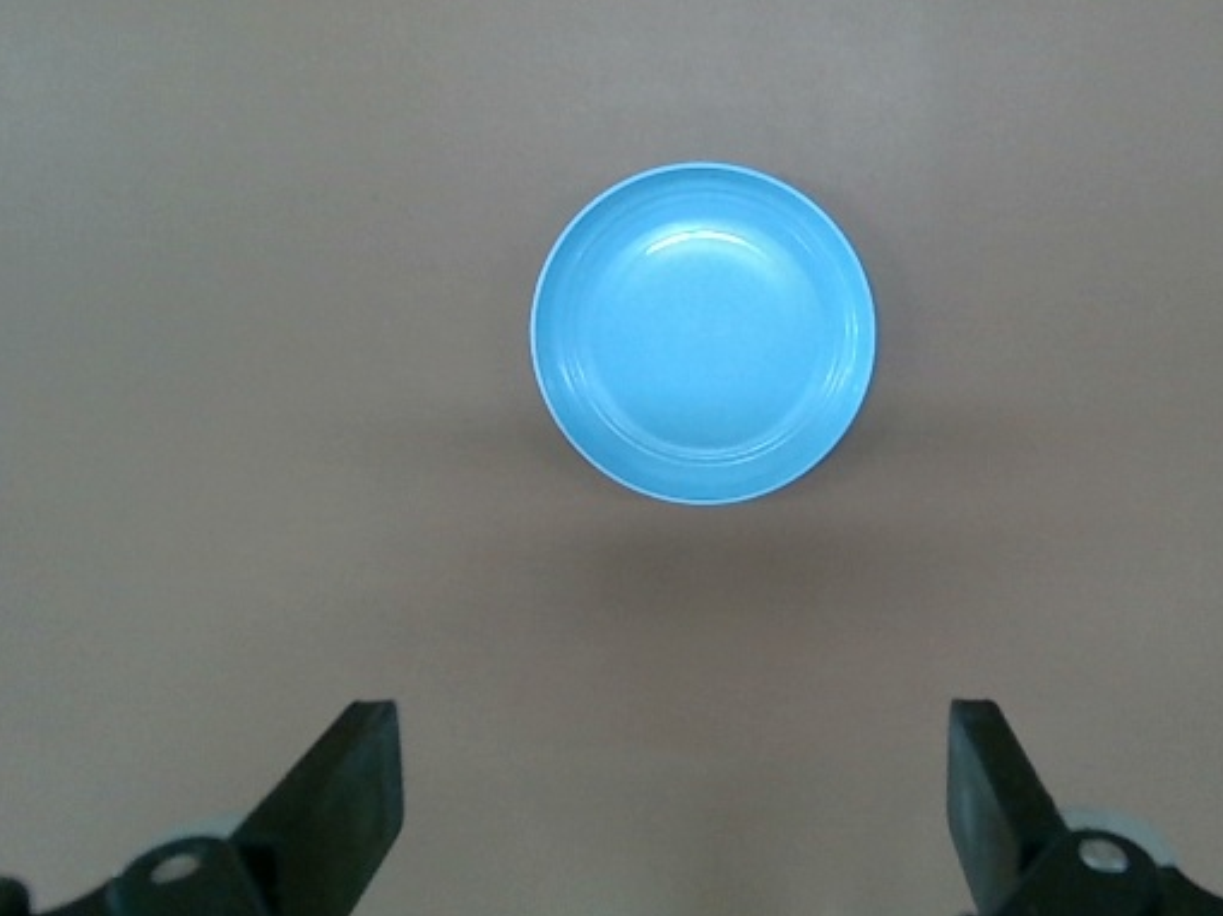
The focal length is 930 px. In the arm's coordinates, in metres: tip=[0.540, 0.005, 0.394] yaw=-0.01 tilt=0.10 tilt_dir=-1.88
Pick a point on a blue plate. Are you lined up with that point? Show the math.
Blue plate: at (705, 323)
Spot straight below the gripper: (737, 351)
Error right in the image ≈ -0.019 m
Error up in the image ≈ 0.017 m
Image right, in the arm's axes = (cos(yaw), sin(yaw)) = (cos(-0.01), sin(-0.01)) = (1.000, -0.010)
Image up, in the arm's axes = (-sin(yaw), cos(yaw)) = (0.010, 1.000)
Move = error right · image right + error up · image up = -0.019 · (1.000, -0.010) + 0.017 · (0.010, 1.000) = (-0.019, 0.017) m
Target = tip + move = (0.540, 0.005) + (-0.019, 0.017) = (0.521, 0.022) m
Length of the move = √((-0.019)² + 0.017²) = 0.025 m
Lined up (within 0.02 m)? 0.025 ≥ 0.02, so no
